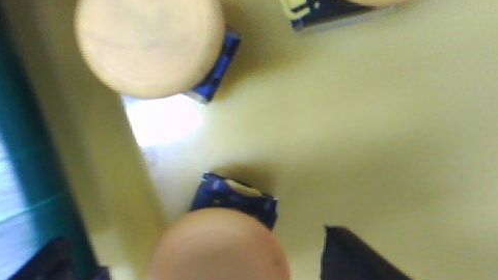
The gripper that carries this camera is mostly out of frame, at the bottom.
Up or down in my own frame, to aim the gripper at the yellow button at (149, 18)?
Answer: up
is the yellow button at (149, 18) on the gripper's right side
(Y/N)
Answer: N
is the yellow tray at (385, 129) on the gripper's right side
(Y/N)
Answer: Y
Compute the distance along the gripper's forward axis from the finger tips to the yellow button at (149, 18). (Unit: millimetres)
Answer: 39
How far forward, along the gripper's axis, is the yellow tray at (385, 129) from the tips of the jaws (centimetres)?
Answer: 9.2
